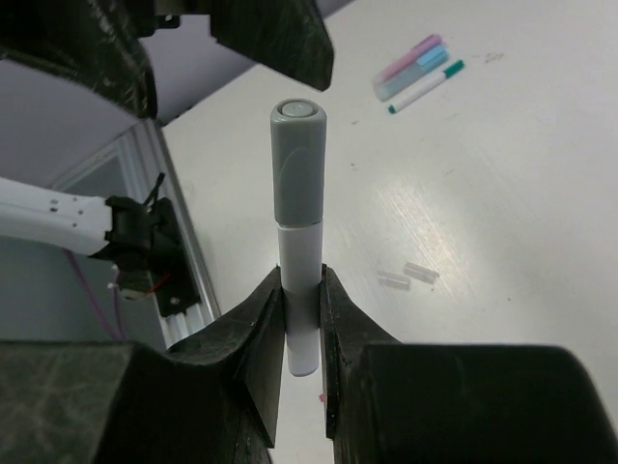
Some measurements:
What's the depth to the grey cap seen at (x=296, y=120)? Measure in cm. Roughly 8 cm.
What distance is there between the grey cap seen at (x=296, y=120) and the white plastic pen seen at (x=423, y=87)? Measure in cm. Roughly 54 cm.
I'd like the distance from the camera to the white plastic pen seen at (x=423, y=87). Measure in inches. Roughly 22 in.
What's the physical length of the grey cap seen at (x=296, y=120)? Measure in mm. Roughly 32 mm.
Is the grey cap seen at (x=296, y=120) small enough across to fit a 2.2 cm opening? Yes.
